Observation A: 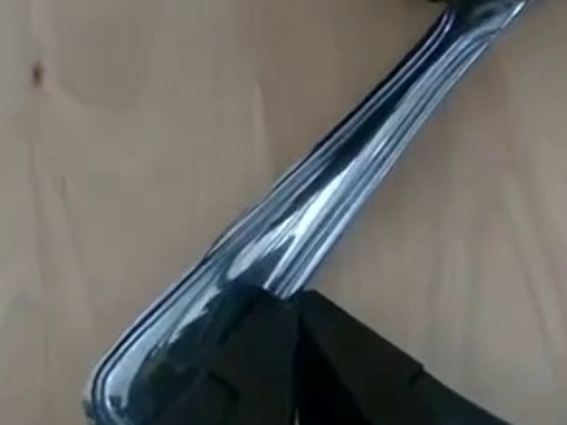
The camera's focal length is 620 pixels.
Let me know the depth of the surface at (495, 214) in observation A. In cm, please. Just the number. 9.5
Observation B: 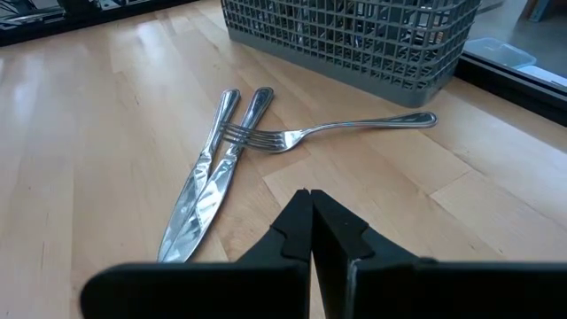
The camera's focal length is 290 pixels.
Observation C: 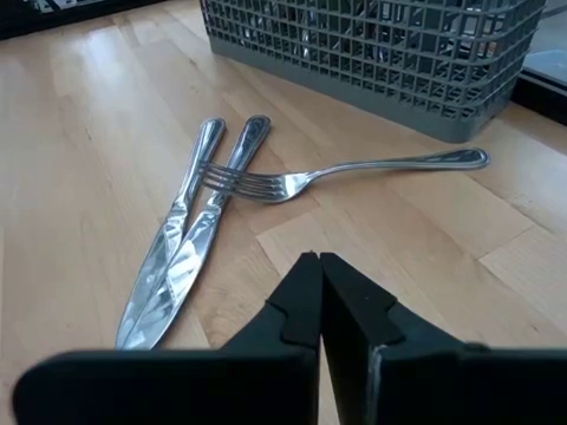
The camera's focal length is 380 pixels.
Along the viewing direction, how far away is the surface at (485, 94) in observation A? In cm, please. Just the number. 10.1
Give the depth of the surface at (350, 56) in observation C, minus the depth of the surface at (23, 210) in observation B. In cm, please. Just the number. 6.7
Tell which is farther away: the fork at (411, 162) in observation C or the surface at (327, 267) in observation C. fork at (411, 162) in observation C
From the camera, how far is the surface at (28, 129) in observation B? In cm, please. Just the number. 30.9
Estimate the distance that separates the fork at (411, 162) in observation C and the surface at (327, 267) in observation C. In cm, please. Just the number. 18.8
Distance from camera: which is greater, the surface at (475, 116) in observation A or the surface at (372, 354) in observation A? surface at (475, 116) in observation A
